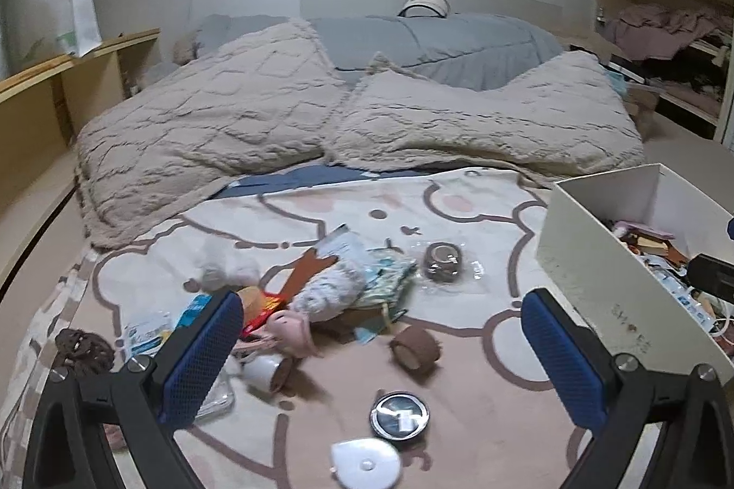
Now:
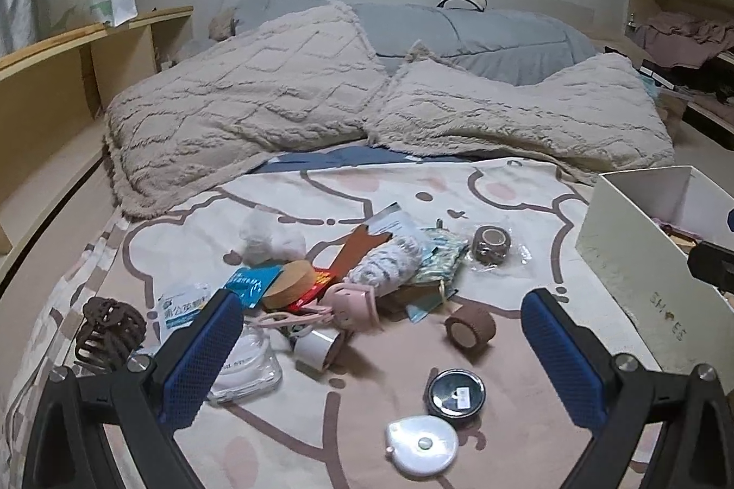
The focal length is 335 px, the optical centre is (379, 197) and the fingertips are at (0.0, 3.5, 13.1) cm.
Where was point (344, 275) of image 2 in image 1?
[290, 301]
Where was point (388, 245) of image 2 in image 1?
[329, 270]
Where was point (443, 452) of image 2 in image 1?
[386, 473]
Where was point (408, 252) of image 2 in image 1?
[349, 276]
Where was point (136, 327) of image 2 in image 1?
[103, 355]
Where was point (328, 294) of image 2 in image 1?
[270, 322]
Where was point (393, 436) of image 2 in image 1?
[337, 457]
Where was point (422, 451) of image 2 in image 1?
[365, 472]
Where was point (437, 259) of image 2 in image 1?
[381, 281]
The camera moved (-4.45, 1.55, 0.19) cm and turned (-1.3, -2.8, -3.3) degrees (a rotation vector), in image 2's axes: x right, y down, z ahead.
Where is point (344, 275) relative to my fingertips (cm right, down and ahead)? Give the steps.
Match in image 1: (290, 301)
Lens distortion: too large to triangulate
Depth by eye ≈ 31.8 cm
Right of the camera ≈ -3.3 cm
Down from the camera ≈ 7.7 cm
Offset = (right, down, depth) − fingertips = (-3.3, 7.7, 31.8) − (0.0, 3.5, 13.1) = (-3.3, 4.2, 18.7) cm
Would closing now pinch that exact spot? no
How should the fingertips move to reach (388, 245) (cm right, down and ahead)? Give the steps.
Match in image 1: (329, 270)
Lens distortion: small
Without the rotation = (329, 270) rotated by (1.3, 2.8, 3.3) degrees = (342, 259)
Shift in x = 342 − 388 = -46 px
Pixels from centre = 342 − 379 = -37 px
Depth = (focal length × move right − pixels from centre × move ahead) ÷ shift = (335 × (-4.45) − (-37) × 0.19) ÷ (-46) = (-1490.75 − (-7.03)) ÷ (-46) = -1483.72 ÷ (-46) = 32.3 cm
Right of the camera = (x − centre x) × depth ÷ focal length = (388 − 379) × 32.3 ÷ 335 = 0.9 cm
Down from the camera = (y − centre y) × depth ÷ focal length = (245 − 197) × 32.3 ÷ 335 = 4.6 cm
Offset = (right, down, depth) − fingertips = (0.9, 4.6, 32.3) − (0.0, 3.5, 13.1) = (0.9, 1.1, 19.2) cm
Would closing now pinch that exact spot? no
